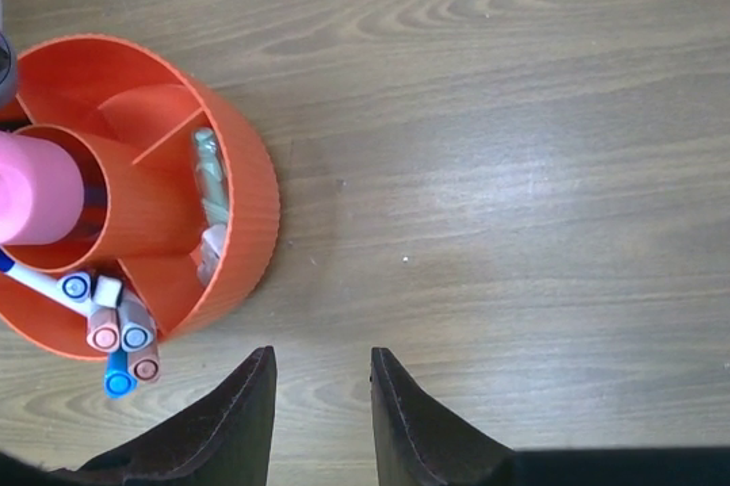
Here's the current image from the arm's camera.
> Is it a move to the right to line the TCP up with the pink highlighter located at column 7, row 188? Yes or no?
no
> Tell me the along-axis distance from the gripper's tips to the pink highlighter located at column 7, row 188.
roughly 6.5 centimetres
